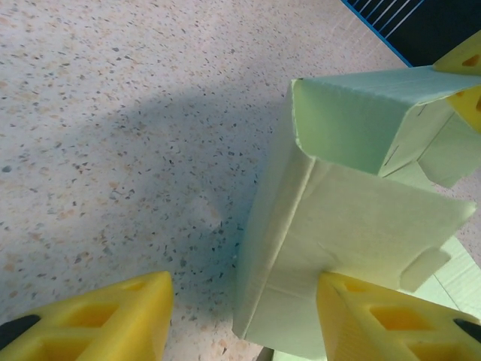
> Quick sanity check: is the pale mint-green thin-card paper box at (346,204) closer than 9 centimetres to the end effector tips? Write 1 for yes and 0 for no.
1
